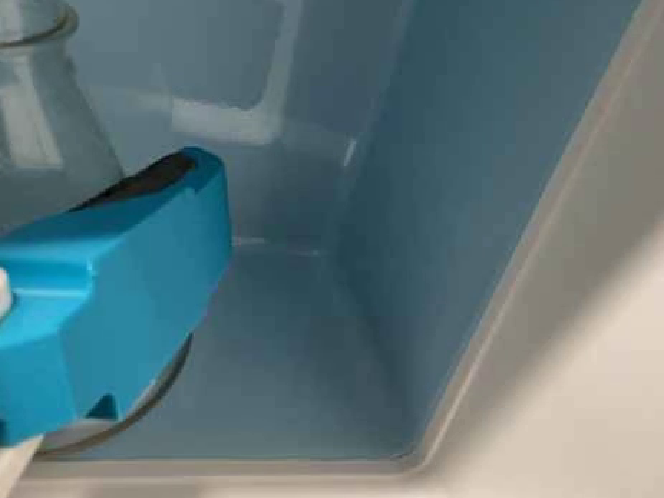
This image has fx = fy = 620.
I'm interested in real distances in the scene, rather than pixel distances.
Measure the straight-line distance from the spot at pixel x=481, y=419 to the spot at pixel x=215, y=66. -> approx. 16 cm
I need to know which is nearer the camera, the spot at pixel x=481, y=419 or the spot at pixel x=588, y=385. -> the spot at pixel x=588, y=385
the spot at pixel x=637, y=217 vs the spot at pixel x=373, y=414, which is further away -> the spot at pixel x=373, y=414
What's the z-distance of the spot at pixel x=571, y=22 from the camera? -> approx. 16 cm
